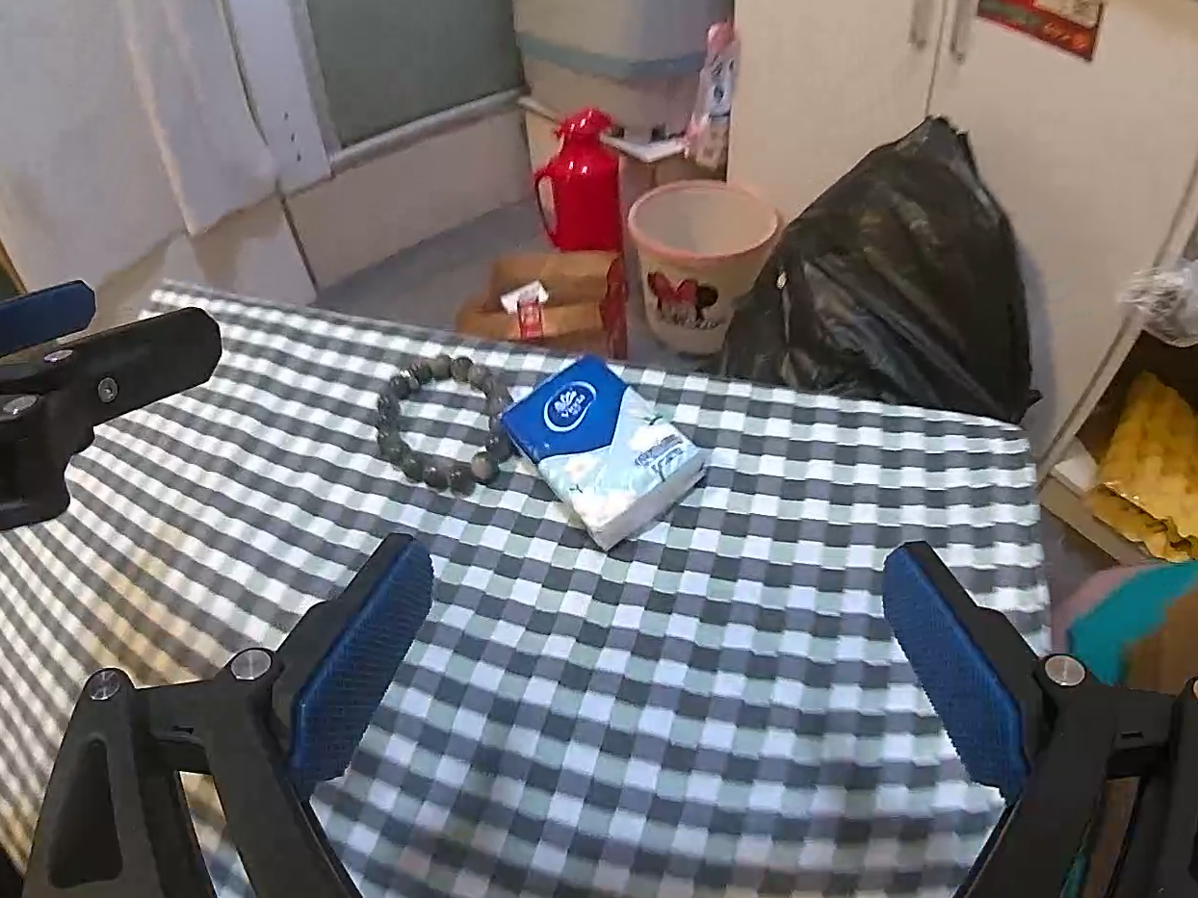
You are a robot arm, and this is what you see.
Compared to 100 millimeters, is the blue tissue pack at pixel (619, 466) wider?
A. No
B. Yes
A
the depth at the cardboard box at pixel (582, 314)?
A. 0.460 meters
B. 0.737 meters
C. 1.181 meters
B
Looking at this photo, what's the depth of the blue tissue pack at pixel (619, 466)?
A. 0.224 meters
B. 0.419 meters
A
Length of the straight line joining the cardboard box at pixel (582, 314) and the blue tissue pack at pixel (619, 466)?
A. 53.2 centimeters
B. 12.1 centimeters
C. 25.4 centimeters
A
